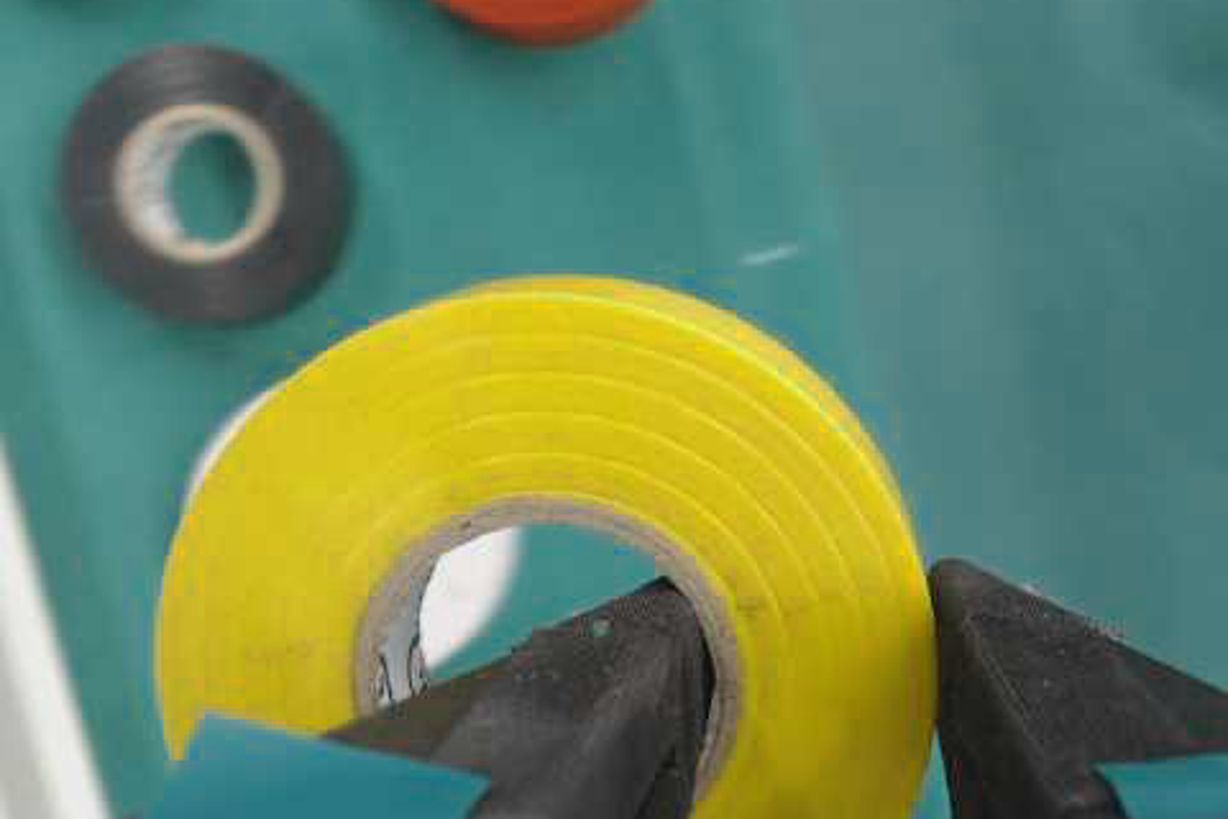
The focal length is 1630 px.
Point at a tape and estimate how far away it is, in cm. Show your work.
Location: (172, 95)
Edges: (100, 83), (306, 290)
Size in pixels = √((306 - 100)² + (290 - 83)²) = 292 px
Real size ≈ 7.0 cm
Depth = focal length × real size / size in pixels = 1630 × 7.0 / 292 = 39.1 cm
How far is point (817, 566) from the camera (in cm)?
14.6
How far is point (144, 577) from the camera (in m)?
0.415
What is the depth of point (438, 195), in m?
0.415
